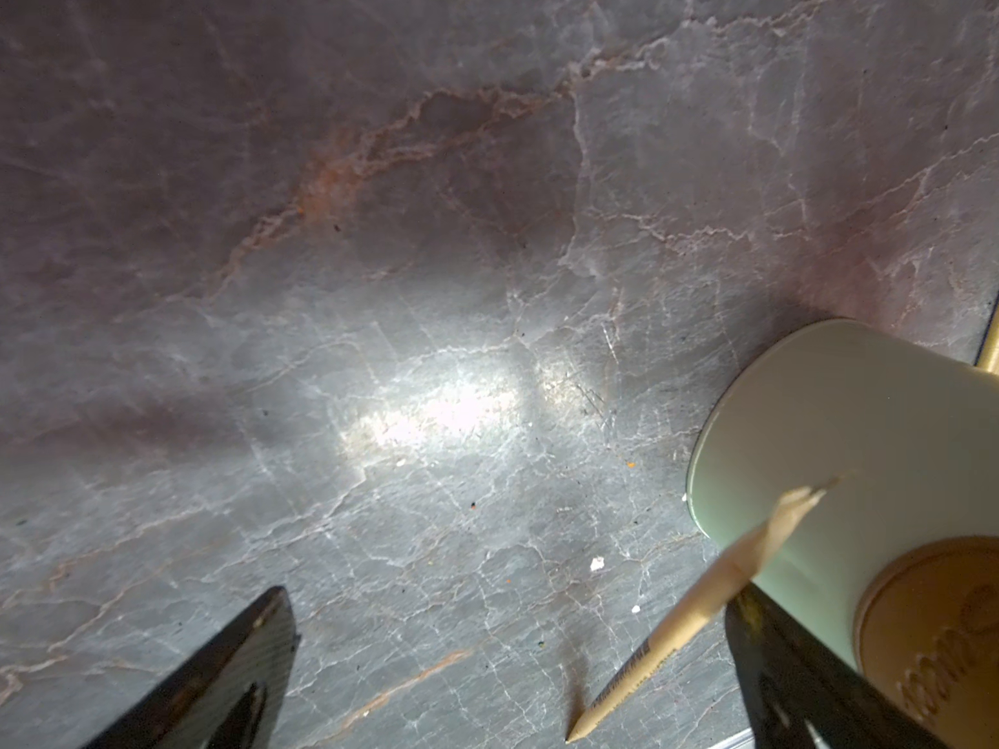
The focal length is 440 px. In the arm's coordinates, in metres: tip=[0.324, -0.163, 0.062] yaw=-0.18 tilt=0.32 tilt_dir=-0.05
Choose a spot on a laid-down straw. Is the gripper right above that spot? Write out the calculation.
Laid-down straw: pixel (731, 573)
Spot straight below the gripper: (460, 463)
Error right in the picture ≈ 0.044 m
Error up in the picture ≈ 0.007 m (measured in the arm's xy plane; from this camera angle, the point appears below the landing spot)
Picture right, in the arm's axes = (cos(yaw), sin(yaw)) = (cos(-0.18), sin(-0.18)) = (0.984, -0.179)
Picture up, in the arm's axes = (-sin(yaw), cos(yaw)) = (0.179, 0.984)
Move = error right * picture right + error up * picture up = 0.044 * (0.984, -0.179) + 0.007 * (0.179, 0.984) = (0.045, -0.001) m
New position = tip + move = (0.324, -0.163) + (0.045, -0.001) = (0.369, -0.164) m
Distance to move = sqrt(0.045^2 + (-0.001)^2) = 0.045 m
Lined up (within 0.02 m)? 0.045 >= 0.02, so no
